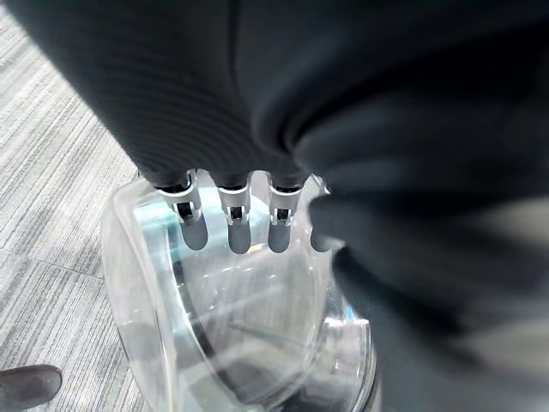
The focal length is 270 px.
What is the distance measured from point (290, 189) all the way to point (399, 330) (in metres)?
0.088

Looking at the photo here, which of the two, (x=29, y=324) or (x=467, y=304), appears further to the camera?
(x=29, y=324)

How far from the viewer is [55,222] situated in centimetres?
50.9

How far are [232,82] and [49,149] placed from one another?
63.1 cm

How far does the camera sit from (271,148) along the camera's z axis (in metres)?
0.079

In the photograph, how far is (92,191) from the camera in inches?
21.49

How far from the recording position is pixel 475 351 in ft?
0.210

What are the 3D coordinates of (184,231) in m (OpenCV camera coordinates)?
(-0.067, 0.007, 0.188)

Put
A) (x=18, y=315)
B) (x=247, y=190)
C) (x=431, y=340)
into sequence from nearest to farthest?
(x=431, y=340) < (x=247, y=190) < (x=18, y=315)

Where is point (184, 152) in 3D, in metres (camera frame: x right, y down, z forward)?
(-0.030, -0.022, 0.085)

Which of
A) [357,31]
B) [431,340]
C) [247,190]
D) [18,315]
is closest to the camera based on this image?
[357,31]

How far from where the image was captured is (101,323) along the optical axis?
1.774 feet

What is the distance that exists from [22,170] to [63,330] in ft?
1.000

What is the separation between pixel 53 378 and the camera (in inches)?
19.25

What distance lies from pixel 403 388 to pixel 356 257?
44mm

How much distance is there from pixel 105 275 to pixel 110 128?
1.892 ft

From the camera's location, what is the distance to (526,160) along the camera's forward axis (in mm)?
48

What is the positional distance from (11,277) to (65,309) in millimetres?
102

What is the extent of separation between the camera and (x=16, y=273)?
1.551 ft

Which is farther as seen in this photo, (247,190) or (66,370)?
(66,370)

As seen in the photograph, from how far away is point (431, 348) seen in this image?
2.75 inches

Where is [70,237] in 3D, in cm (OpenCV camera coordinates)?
(-40.5, 3.0, 52.1)

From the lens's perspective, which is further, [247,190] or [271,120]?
[247,190]
